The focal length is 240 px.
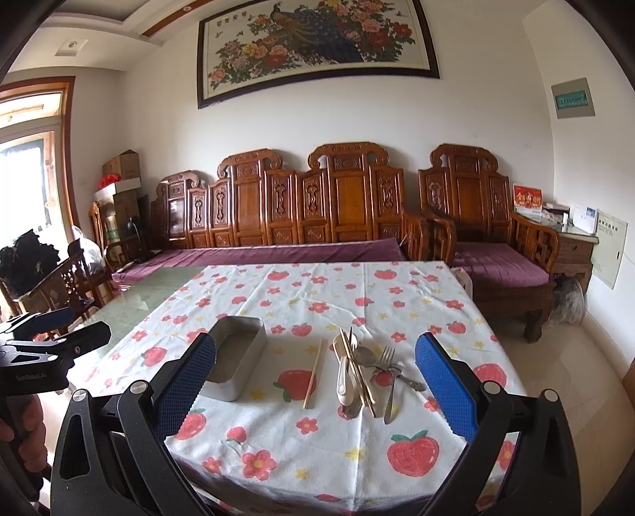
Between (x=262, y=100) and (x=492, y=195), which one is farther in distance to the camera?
(x=262, y=100)

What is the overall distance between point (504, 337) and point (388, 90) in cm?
170.0

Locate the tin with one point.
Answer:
(237, 357)

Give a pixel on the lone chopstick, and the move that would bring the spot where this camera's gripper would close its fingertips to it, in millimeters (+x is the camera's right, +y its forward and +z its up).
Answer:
(313, 373), offset (-7, 317, -170)

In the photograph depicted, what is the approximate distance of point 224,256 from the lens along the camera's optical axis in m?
1.520

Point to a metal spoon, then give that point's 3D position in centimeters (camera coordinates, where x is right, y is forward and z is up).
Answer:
(365, 355), at (10.0, 46.7, -17.7)

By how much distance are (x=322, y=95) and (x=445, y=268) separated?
4.486ft

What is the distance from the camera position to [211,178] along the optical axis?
172.4 centimetres

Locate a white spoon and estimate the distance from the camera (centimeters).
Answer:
(342, 376), 39.7 centimeters

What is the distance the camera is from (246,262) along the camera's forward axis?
1.359 meters

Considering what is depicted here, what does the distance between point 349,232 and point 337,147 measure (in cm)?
56.8

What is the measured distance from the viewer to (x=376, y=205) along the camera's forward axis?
1.485 meters

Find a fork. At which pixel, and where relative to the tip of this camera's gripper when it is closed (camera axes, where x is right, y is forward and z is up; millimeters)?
[391,376], offset (142, 289, -171)

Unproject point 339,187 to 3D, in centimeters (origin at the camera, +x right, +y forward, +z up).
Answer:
(15.3, 151.4, 52.0)

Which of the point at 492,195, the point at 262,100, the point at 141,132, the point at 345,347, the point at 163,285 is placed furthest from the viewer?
the point at 141,132

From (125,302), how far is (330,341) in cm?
85.5

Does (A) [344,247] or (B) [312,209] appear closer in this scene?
(A) [344,247]

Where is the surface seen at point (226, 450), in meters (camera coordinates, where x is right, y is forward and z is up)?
(-0.143, 0.289, -0.289)

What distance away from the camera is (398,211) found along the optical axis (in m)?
1.463

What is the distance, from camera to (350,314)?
0.630m

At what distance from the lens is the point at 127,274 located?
1.377 meters

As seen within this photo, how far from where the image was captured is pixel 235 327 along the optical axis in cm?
57.2
